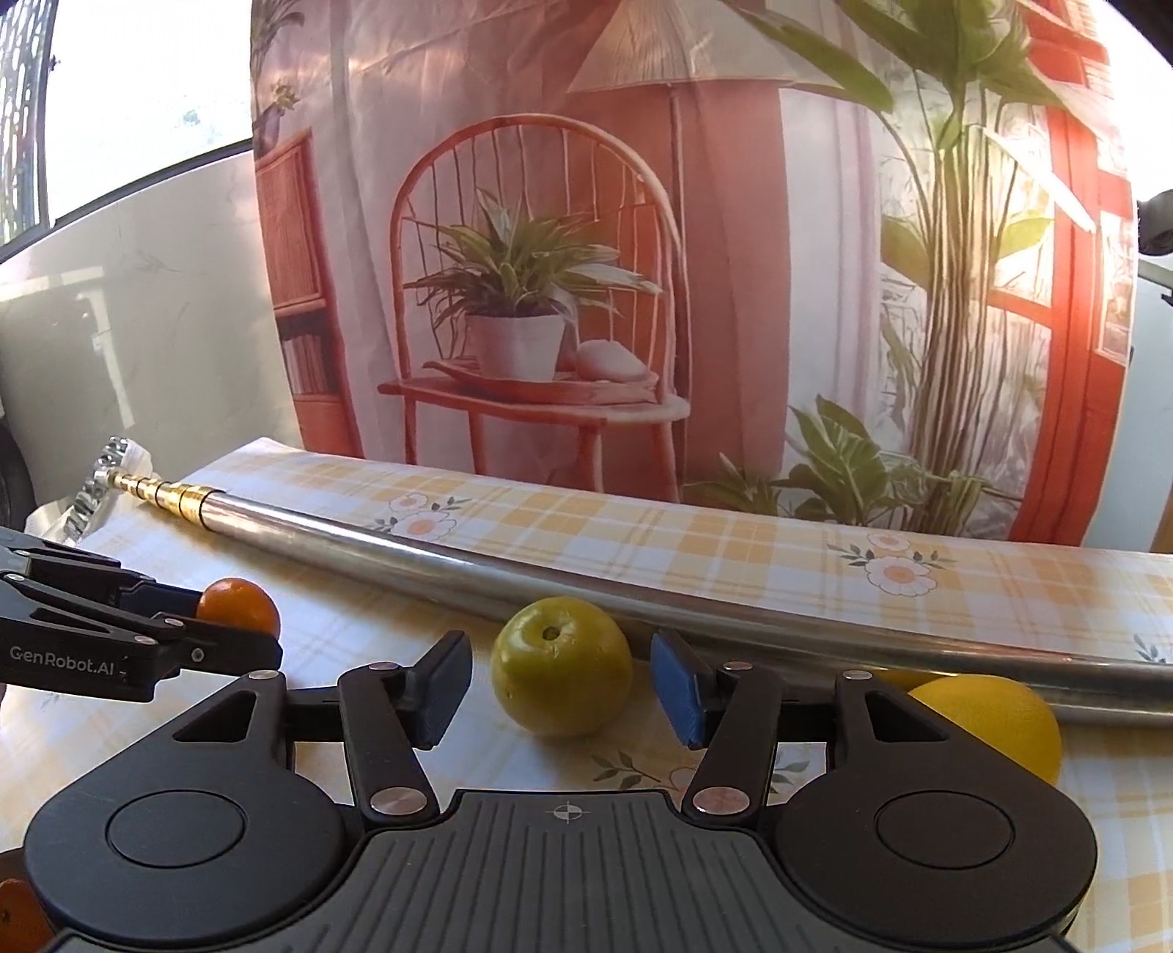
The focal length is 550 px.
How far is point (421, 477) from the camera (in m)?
0.397
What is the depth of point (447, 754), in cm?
17.5
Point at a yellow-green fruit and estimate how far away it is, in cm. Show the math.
Location: (559, 663)
Edge pixels: (490, 667), (633, 667)
Span in pixels = 633 - 490 = 143 px
Real span: about 4.6 cm
Depth = focal length * real span / span in pixels = 550 * 4.6 / 143 = 17.7 cm
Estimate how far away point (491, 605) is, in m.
0.227
